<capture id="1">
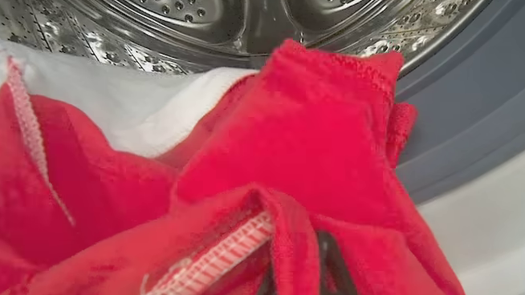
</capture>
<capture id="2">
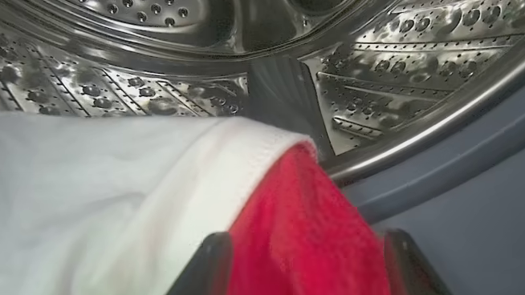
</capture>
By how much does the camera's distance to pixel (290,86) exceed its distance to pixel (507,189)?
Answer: Pixel (290,86) is farther by 25.8 cm.
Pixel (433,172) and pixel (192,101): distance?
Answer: Just about 28.5 cm.
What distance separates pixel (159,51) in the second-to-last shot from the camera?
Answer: Its depth is about 46.0 cm.
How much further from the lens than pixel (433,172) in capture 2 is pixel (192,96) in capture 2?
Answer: I'd say 25.3 cm.
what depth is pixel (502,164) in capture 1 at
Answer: I'd estimate 15.4 cm.
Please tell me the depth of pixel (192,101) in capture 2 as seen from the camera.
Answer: Looks like 38.9 cm.
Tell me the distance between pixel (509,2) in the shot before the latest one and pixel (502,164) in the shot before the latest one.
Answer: About 6.7 cm.
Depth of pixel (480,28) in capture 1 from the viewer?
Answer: The depth is 16.4 cm.
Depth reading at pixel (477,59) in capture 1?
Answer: 15.8 cm from the camera.
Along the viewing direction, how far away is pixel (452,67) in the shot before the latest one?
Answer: It's about 16.9 cm away.
